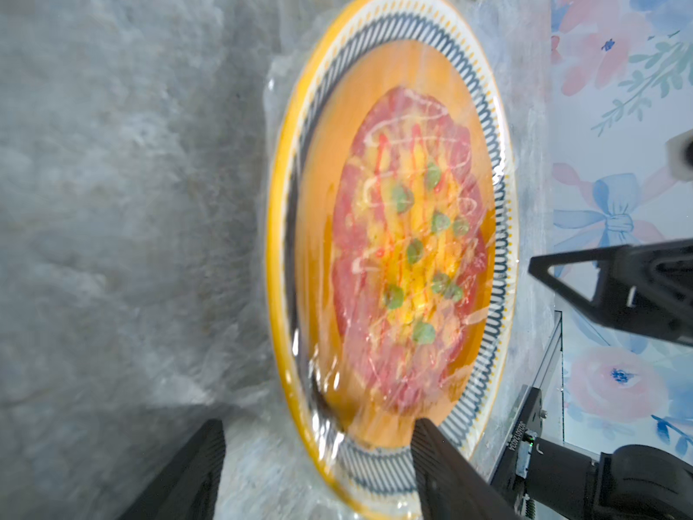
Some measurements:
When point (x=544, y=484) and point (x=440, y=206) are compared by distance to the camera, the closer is point (x=440, y=206).
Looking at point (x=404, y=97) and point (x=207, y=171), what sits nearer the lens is point (x=207, y=171).
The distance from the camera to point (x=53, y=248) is 6.2cm.
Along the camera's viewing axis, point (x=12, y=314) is 5.8cm out.
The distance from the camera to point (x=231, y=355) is 9.6cm.
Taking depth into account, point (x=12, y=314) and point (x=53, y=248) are 1.6cm apart.
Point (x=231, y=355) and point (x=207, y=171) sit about 5.7cm from each other.
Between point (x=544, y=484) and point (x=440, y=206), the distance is 34.5cm.
